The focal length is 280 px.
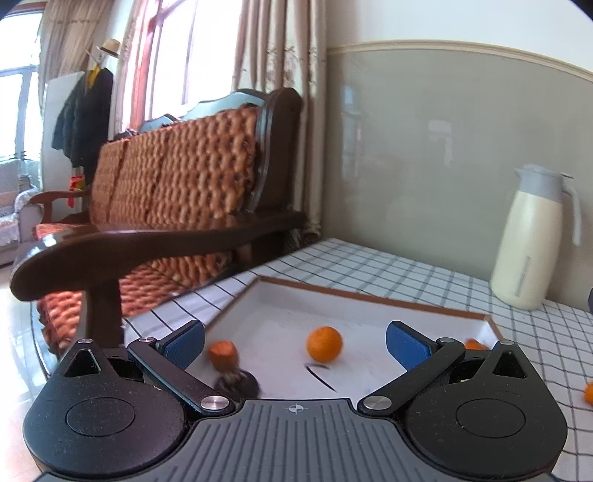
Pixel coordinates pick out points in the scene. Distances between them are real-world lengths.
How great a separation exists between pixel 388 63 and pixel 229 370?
0.742m

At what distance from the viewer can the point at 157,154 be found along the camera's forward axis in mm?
928

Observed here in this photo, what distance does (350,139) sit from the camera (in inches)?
26.72

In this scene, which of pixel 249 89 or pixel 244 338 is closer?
pixel 244 338

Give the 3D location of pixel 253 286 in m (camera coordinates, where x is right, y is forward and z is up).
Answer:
(-0.058, 0.367, -0.039)

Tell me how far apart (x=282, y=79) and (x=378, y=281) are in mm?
610

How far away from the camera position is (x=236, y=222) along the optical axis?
56.1cm

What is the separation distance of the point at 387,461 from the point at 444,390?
2.9cm

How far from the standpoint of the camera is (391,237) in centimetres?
67.8

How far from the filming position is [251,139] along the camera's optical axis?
0.640 m

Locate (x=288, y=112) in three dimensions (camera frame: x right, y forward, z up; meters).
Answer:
(-0.019, 0.644, 0.371)

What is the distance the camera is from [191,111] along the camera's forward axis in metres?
0.862

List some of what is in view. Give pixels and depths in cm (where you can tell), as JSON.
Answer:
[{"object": "cloth", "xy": [565, 377]}, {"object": "blurred orange-red fruit", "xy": [223, 354], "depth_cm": 25.0}, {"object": "orange", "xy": [323, 344], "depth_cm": 28.1}]

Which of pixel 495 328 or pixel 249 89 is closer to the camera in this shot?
pixel 495 328

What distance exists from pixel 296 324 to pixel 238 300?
82 mm

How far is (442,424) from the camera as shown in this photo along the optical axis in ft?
0.159

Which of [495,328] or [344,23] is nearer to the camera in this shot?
[495,328]

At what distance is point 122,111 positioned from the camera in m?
1.366
